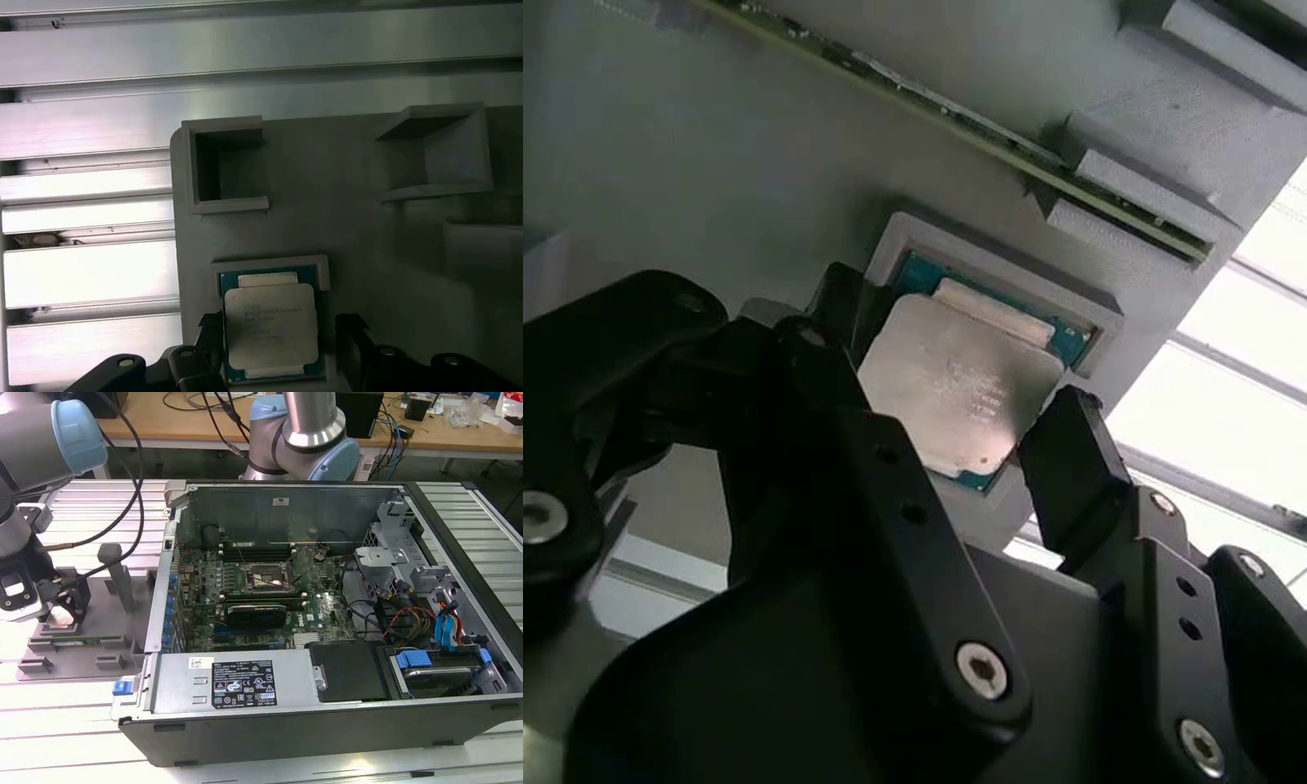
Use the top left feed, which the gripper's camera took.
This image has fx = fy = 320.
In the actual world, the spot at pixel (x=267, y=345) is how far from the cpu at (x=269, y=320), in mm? ~12 millimeters.
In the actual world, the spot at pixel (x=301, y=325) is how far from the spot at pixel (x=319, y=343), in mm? ~18 millimeters.
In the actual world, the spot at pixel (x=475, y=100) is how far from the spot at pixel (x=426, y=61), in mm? ~36 millimeters.
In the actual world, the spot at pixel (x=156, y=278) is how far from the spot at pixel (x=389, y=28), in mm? ~189 millimeters.
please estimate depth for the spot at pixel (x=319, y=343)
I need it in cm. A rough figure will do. ~16 centimeters.
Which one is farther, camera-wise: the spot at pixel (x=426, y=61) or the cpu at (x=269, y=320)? The spot at pixel (x=426, y=61).
